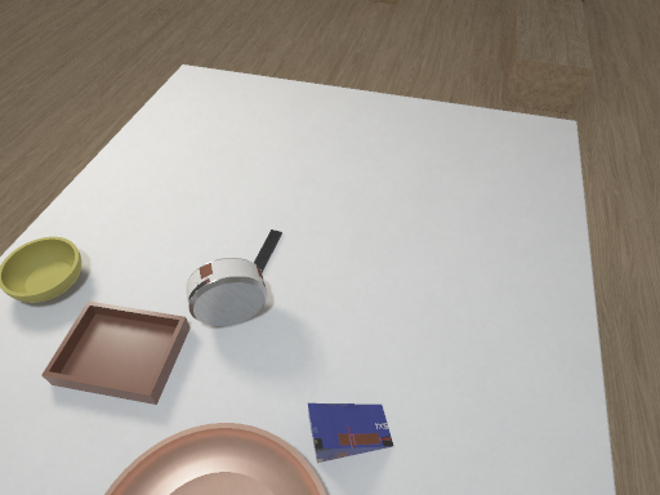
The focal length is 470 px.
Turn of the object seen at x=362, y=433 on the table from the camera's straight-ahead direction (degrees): 79°
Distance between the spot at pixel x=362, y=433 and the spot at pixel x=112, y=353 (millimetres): 284 mm
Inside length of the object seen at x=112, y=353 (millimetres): 108 mm
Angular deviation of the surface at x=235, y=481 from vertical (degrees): 90°
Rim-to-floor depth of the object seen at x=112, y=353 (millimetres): 18 mm
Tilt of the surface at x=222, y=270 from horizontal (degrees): 3°
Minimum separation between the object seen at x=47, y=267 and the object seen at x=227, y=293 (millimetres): 147 mm
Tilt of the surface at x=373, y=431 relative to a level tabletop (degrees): 28°
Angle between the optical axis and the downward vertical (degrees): 41°
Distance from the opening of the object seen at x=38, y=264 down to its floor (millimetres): 28 mm
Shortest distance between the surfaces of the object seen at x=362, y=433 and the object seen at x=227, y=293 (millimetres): 130 mm
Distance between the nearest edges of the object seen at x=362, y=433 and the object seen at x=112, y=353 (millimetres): 157 mm
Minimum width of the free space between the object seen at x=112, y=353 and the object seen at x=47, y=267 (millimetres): 36 mm
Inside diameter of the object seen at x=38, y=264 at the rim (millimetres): 81 mm
